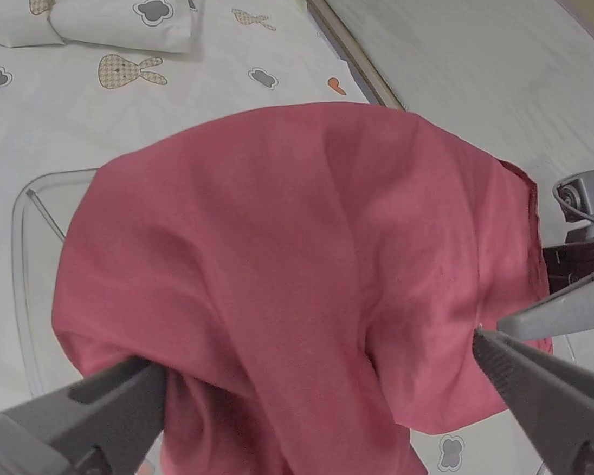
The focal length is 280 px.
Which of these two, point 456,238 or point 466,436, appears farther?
point 466,436

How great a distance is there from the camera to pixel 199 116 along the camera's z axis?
290 mm

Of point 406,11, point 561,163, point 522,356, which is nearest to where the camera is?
point 522,356

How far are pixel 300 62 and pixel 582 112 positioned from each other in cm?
43.0

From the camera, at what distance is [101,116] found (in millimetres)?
239

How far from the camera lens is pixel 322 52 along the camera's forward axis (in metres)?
0.470

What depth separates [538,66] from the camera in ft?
0.779

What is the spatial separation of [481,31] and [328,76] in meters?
0.263

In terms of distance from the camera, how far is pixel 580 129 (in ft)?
0.724

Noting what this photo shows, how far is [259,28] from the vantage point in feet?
1.360

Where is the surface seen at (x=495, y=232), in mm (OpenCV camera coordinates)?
(134, 0, 163)

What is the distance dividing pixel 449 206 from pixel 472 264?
0.126 ft

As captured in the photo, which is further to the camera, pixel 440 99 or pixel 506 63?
pixel 440 99

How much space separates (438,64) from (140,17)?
16.77 inches

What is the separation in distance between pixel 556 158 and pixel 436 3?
1.023ft

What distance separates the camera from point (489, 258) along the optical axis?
16.1cm

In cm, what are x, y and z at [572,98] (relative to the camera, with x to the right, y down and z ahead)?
(33.6, -16.1, 21.7)

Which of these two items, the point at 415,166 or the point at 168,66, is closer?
the point at 415,166

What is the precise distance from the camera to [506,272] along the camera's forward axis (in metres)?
0.161

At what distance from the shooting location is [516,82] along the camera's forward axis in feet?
0.882

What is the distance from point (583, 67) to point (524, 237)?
0.896 ft

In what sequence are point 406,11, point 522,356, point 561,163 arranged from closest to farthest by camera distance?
point 522,356 < point 561,163 < point 406,11

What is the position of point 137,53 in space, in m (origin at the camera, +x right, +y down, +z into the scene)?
(-0.207, -0.218, 0.283)
